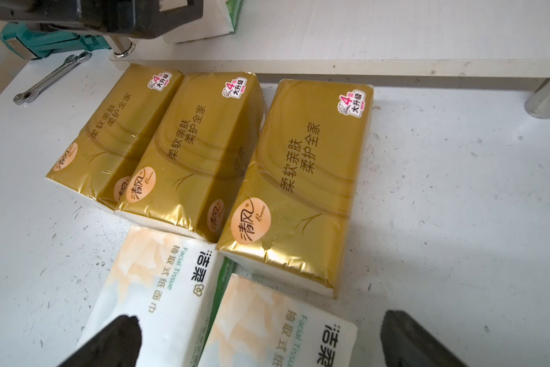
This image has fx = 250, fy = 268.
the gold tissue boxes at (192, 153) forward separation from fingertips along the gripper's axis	0.143 metres
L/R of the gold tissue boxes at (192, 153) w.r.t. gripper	Left
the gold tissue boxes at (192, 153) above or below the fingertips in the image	Above
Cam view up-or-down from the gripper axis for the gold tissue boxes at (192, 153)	Up
